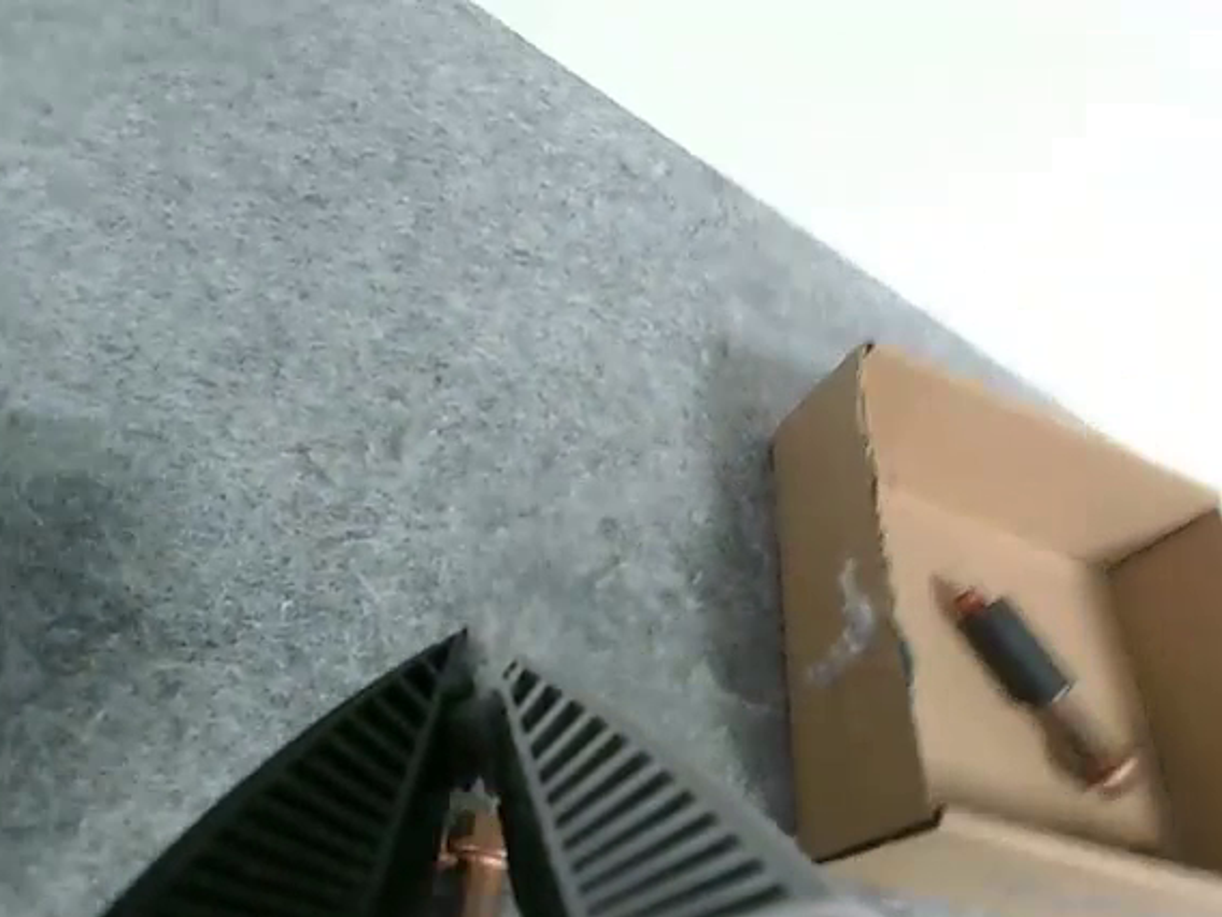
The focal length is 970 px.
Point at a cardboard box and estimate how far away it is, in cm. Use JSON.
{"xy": [829, 623], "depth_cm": 26.5}
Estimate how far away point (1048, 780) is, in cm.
29.8
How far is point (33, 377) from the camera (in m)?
0.234
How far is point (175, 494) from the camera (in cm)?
23.3
